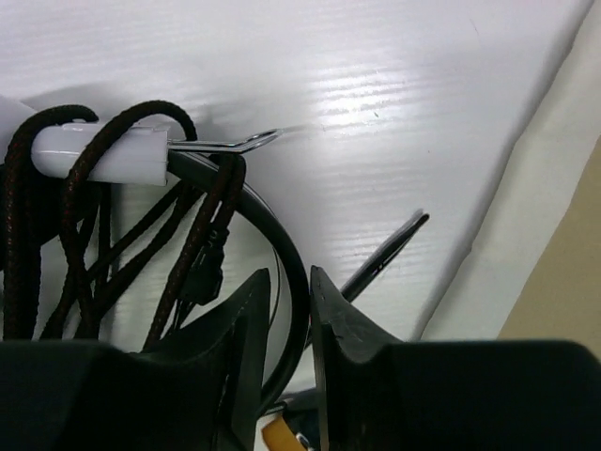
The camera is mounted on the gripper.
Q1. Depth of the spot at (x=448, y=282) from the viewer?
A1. About 182 millimetres.

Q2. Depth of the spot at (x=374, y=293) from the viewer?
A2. About 182 millimetres.

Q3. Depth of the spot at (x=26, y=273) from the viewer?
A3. About 120 millimetres.

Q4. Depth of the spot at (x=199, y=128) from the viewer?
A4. About 158 millimetres.

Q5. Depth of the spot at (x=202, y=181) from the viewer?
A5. About 125 millimetres.

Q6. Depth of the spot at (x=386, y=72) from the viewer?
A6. About 156 millimetres.

